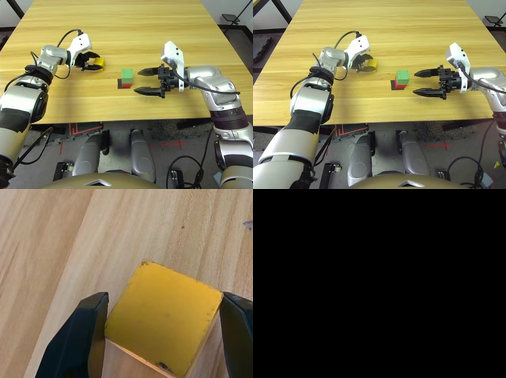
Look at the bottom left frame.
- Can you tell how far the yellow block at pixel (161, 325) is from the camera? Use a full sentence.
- The camera is separated from the yellow block at pixel (161, 325) by 0.114 m.
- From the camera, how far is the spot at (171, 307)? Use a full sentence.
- The camera is separated from the spot at (171, 307) by 0.117 m.
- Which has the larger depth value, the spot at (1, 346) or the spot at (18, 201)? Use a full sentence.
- Of the spot at (1, 346) and the spot at (18, 201), the camera is farther from the spot at (18, 201).
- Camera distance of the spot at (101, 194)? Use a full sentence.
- From the lens, the spot at (101, 194) is about 0.200 m away.
